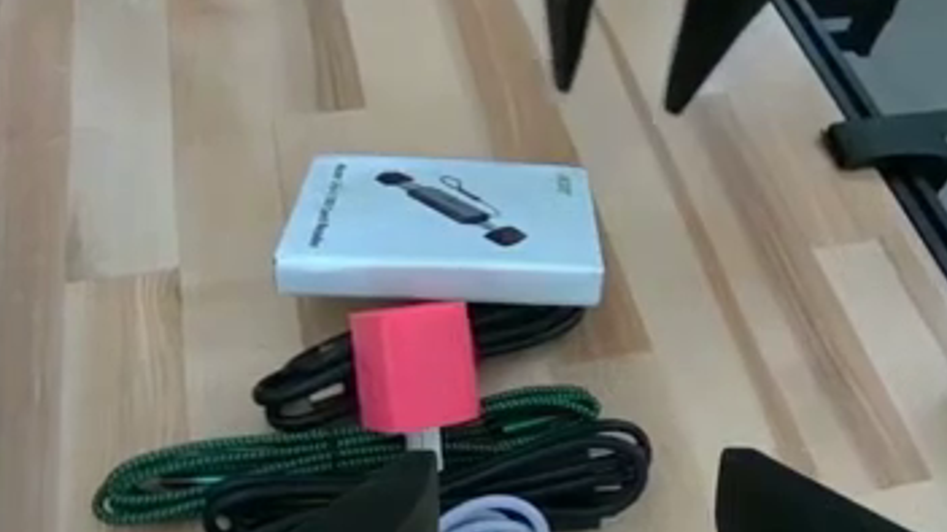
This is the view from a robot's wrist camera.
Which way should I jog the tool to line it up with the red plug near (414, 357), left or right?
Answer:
left
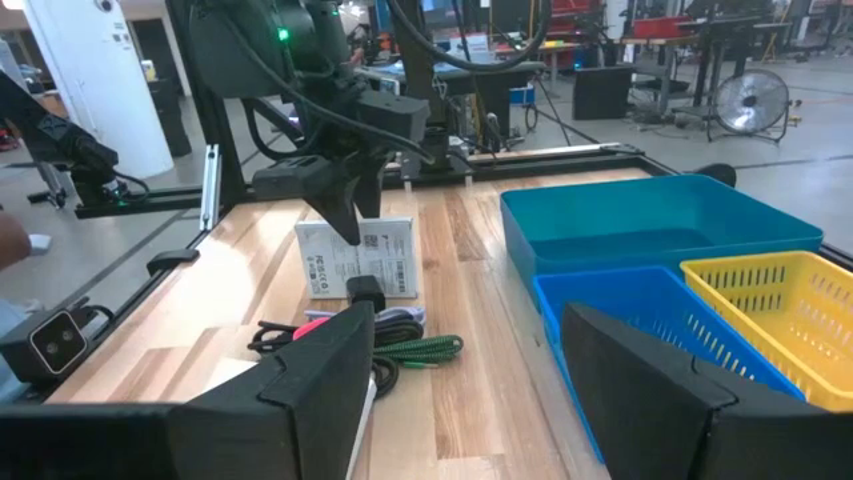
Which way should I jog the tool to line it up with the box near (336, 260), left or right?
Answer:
left
